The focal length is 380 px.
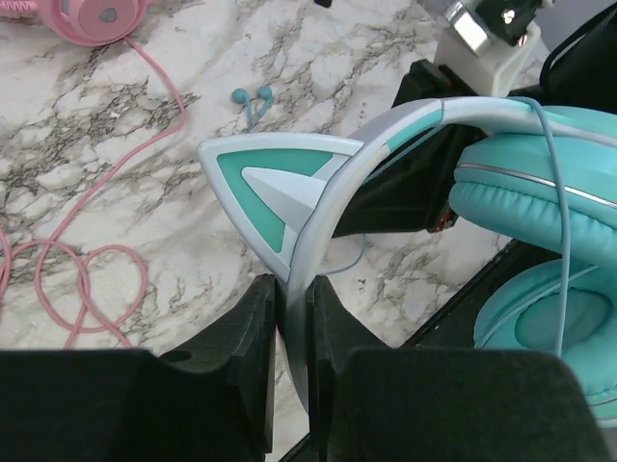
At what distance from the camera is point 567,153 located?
0.133 m

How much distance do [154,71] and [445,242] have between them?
1.353ft

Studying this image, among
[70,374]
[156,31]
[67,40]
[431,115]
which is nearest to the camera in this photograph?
[70,374]

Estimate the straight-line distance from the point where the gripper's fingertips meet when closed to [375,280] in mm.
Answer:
328

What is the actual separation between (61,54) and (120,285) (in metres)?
0.249

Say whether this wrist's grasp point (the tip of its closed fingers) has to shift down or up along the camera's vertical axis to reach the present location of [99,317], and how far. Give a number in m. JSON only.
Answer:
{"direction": "down", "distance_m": 0.059}

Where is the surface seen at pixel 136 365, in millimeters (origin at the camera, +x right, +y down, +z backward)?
(-17, 12, -35)

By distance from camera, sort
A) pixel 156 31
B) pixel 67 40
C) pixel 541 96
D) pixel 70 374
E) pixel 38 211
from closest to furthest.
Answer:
pixel 70 374
pixel 541 96
pixel 38 211
pixel 67 40
pixel 156 31

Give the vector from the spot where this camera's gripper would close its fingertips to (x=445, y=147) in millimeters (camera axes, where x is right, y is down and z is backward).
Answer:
(86, -71, -73)

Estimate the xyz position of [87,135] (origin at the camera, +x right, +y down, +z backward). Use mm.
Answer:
(-231, -103, -385)

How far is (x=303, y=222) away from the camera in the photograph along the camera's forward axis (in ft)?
0.423

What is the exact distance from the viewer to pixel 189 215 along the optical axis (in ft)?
1.331

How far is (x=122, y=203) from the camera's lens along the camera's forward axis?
386 millimetres

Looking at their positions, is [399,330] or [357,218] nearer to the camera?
[357,218]

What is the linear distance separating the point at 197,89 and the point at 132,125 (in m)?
0.083

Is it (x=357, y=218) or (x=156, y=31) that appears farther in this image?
(x=156, y=31)

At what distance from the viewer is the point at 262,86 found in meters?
0.448

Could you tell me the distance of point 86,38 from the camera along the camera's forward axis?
1.196ft

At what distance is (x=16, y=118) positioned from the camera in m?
0.367

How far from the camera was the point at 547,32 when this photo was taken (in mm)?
633

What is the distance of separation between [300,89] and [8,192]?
330 mm

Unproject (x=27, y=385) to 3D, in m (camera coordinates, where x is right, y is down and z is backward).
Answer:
(-0.024, 0.013, -0.032)

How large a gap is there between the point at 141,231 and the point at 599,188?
378 mm

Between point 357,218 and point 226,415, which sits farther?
point 357,218

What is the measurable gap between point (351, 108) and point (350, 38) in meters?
0.102

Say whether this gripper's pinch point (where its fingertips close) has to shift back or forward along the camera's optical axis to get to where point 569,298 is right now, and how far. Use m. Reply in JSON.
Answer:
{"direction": "forward", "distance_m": 0.035}

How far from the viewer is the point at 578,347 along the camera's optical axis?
0.557ft
